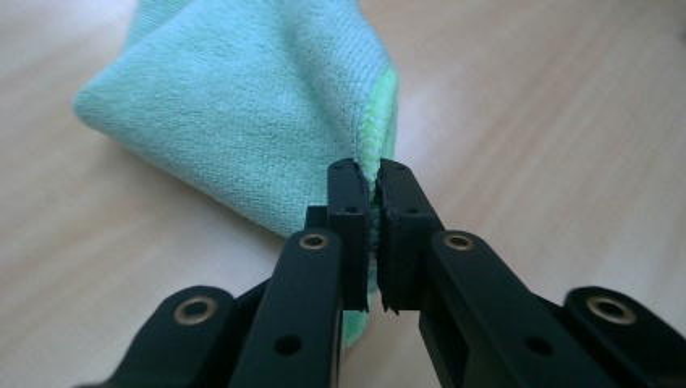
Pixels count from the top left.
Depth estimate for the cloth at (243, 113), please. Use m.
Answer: 0.144 meters
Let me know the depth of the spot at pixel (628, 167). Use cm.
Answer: 18.9 centimeters
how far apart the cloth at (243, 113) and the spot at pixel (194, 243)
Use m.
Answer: 0.061 meters
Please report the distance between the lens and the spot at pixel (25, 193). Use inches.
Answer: 6.2 inches
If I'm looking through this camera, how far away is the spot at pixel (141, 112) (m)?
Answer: 0.137 meters
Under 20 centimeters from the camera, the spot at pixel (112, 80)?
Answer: yes
